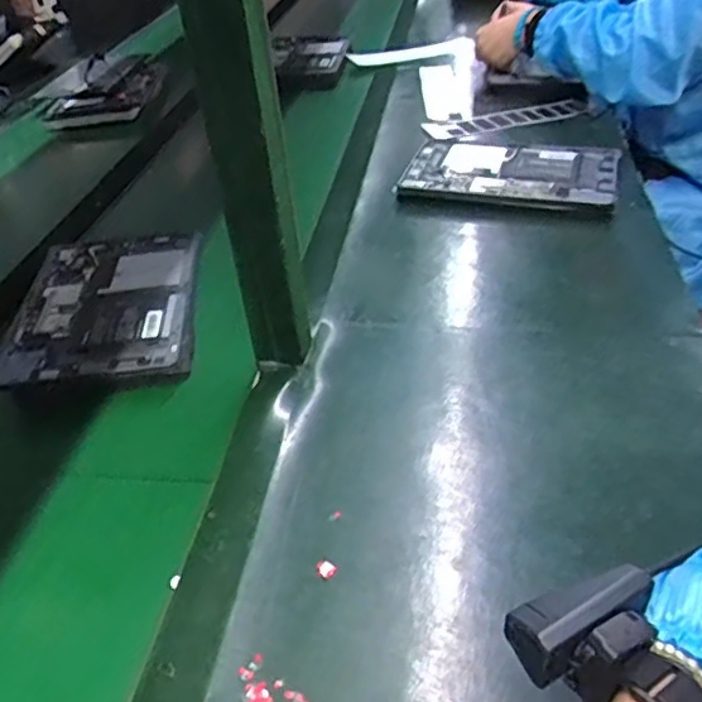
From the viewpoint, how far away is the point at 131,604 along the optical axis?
0.455 m

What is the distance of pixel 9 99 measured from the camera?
134.8cm

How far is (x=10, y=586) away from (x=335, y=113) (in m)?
0.956

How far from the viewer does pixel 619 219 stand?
31.46 inches

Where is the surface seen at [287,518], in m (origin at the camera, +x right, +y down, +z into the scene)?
(-0.045, 0.117, 0.495)

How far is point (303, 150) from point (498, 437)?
75.2 cm

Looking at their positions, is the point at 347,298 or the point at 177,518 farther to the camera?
the point at 347,298

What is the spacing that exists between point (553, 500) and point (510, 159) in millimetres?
550

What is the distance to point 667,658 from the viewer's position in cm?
31.6

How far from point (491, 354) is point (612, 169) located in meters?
0.392

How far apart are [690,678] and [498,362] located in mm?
332

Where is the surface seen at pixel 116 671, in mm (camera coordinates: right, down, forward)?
(-138, 189, 417)

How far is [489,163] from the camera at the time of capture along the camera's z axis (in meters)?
0.944

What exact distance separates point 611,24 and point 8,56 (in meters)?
1.146

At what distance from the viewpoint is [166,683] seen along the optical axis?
15.83 inches

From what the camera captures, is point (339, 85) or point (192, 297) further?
point (339, 85)

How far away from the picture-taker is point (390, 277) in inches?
28.56

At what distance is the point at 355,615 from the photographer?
43.6 centimetres

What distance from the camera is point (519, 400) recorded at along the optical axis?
570mm

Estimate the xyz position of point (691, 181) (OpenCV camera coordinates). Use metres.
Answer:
(0.511, -0.255, 1.064)

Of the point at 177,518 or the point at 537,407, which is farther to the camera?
the point at 537,407

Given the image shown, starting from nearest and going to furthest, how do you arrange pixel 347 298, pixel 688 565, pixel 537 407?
pixel 688 565
pixel 537 407
pixel 347 298

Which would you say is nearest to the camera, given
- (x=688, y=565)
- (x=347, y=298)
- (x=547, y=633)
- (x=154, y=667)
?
(x=547, y=633)
